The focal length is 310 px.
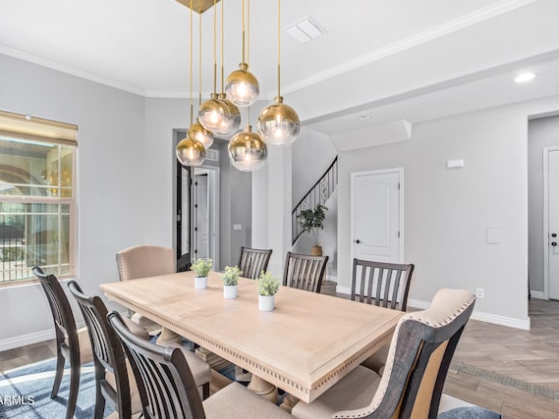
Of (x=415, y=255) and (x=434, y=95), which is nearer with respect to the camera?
(x=434, y=95)

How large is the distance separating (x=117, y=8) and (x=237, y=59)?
1133 millimetres

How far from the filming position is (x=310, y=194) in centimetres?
724

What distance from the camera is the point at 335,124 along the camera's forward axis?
420cm

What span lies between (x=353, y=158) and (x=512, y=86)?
2279mm

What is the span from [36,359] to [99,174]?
1915 mm

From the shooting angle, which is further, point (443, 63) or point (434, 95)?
point (434, 95)

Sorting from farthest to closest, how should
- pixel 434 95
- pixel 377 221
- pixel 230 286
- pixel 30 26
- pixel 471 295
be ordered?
pixel 377 221 > pixel 434 95 > pixel 30 26 > pixel 230 286 > pixel 471 295

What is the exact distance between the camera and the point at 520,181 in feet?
11.6

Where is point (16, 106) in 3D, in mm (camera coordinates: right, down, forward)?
(-2550, -998, 2989)

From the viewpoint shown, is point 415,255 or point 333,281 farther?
point 333,281

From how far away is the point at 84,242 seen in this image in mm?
3418

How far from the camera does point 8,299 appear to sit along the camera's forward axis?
2.93m

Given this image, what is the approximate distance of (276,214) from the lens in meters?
4.09

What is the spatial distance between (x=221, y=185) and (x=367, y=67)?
392 cm

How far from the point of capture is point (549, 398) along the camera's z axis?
2.18 meters

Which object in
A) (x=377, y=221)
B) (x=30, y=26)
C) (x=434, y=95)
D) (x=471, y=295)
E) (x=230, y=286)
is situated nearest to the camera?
(x=471, y=295)

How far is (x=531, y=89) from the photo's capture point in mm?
3119

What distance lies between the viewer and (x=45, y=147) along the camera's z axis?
325 centimetres

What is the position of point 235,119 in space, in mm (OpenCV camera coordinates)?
(-297, -607, 2073)

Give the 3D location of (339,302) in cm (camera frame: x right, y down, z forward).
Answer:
(38, 59, 195)

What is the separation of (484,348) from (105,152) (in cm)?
455

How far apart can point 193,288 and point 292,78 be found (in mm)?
2568
